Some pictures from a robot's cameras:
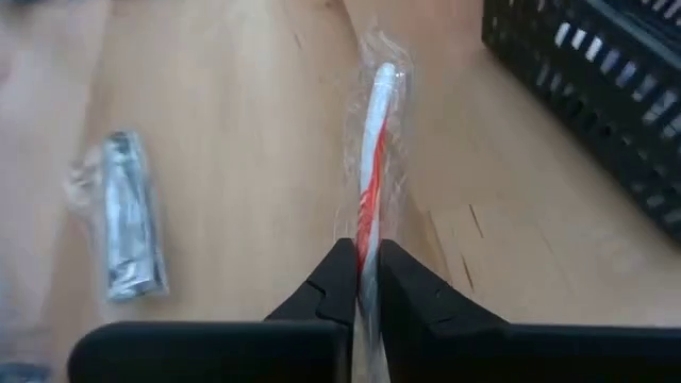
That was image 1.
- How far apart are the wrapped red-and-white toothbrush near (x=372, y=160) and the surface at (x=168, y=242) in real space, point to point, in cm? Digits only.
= 8.5
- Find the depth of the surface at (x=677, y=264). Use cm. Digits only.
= 12.0
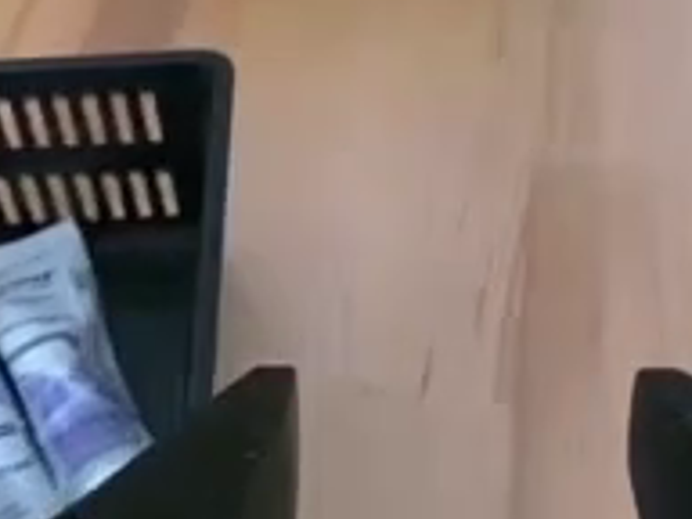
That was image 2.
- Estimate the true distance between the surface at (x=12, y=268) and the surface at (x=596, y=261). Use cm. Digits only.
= 14.4
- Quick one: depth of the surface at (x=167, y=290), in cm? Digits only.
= 29.4
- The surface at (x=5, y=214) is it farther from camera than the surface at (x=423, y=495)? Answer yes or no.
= yes
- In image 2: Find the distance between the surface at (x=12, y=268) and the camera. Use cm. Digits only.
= 28.5
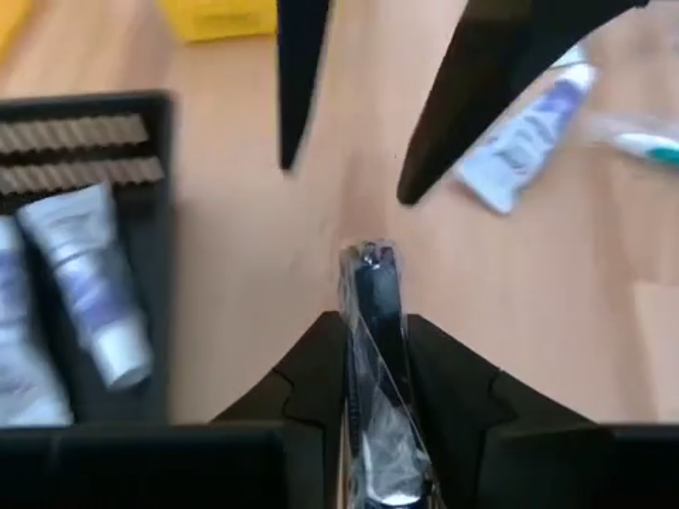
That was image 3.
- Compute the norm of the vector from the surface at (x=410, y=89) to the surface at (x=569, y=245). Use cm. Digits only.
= 12.2
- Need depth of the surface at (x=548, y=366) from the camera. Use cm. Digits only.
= 19.8
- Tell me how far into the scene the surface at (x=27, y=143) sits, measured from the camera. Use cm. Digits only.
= 19.6
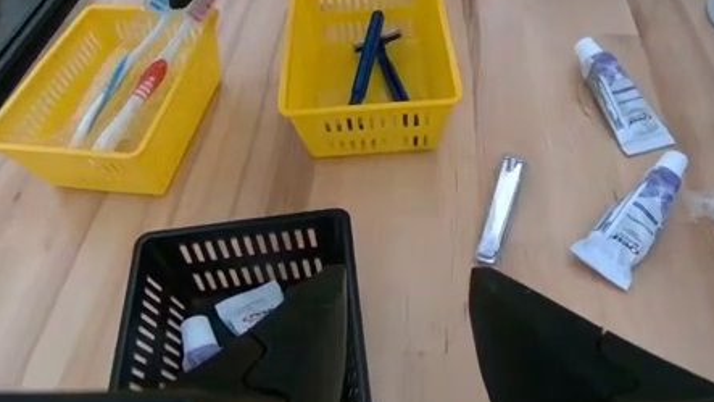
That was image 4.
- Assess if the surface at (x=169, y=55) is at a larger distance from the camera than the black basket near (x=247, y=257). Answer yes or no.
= yes
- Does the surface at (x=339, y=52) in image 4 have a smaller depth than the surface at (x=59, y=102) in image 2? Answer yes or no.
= no
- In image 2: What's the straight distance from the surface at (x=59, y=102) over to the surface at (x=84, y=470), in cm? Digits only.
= 8.9
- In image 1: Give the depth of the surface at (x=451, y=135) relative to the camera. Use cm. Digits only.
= 15.1
